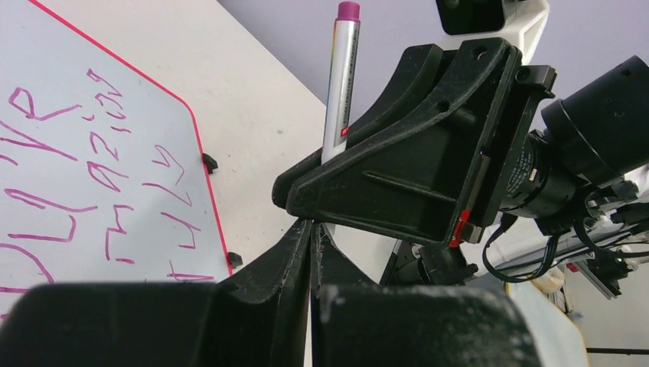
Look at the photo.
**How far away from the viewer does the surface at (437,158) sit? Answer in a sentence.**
I'd estimate 158 millimeters.

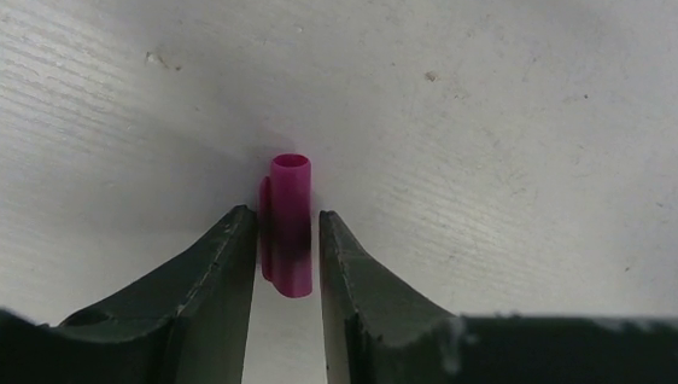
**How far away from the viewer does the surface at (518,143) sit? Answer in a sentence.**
I'd estimate 162 millimeters.

